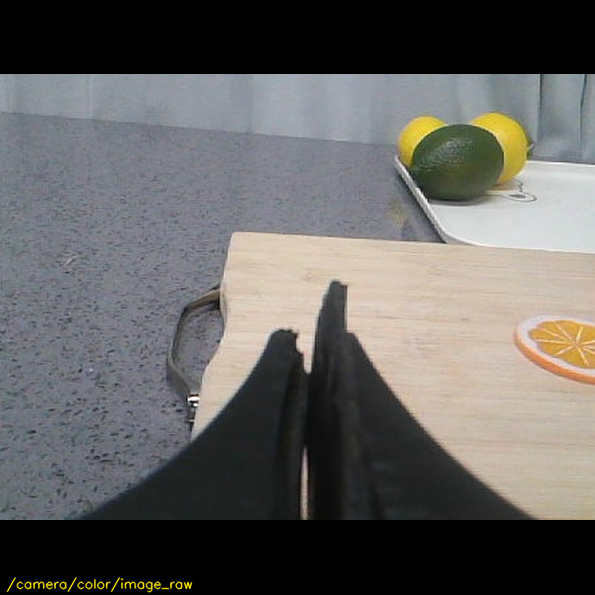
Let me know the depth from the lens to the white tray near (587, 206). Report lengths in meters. 0.577 m, roughly.
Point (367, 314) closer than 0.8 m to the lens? Yes.
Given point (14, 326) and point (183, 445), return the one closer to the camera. It looks like point (183, 445) is nearer.
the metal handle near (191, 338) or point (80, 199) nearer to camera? The metal handle near (191, 338), it seems.
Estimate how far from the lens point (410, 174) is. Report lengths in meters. The depth is 0.556 m.
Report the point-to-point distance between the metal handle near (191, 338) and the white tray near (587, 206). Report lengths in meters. They're about 0.412 m apart.
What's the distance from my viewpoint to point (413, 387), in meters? About 0.275 m.
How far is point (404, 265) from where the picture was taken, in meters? Maybe 0.390 m.
